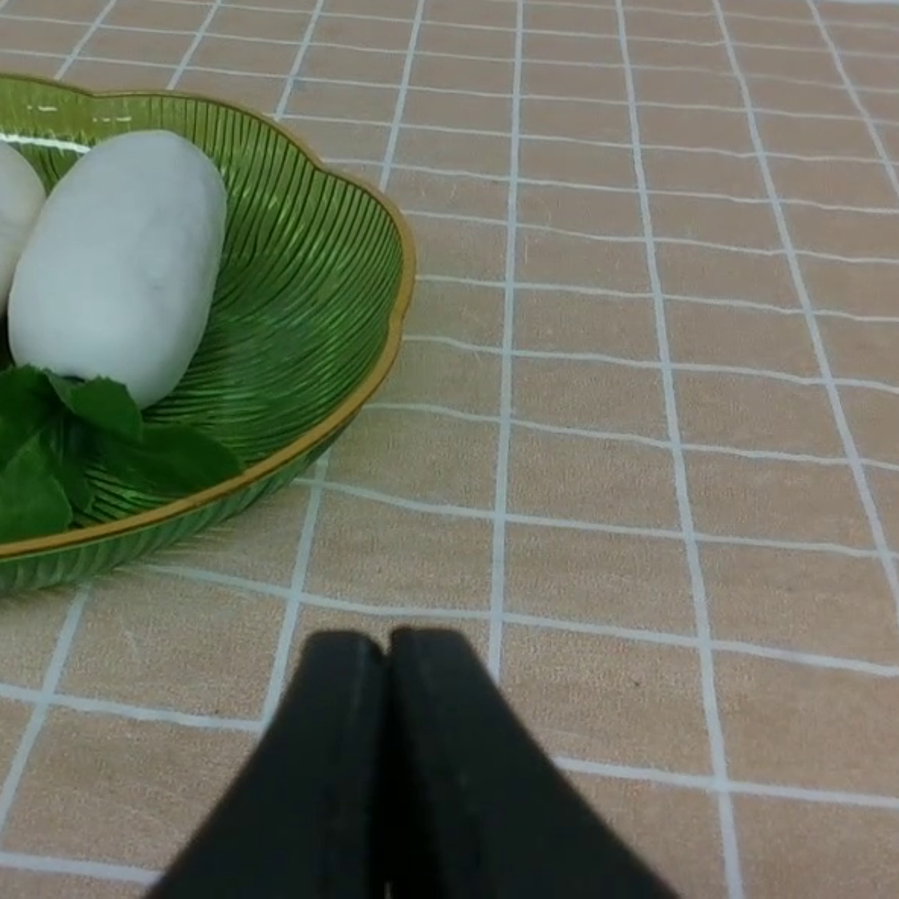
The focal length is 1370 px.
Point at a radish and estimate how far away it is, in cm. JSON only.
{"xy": [111, 293], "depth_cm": 35.3}
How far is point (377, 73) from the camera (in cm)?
59.9
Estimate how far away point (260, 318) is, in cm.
41.8
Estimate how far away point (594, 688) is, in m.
0.311
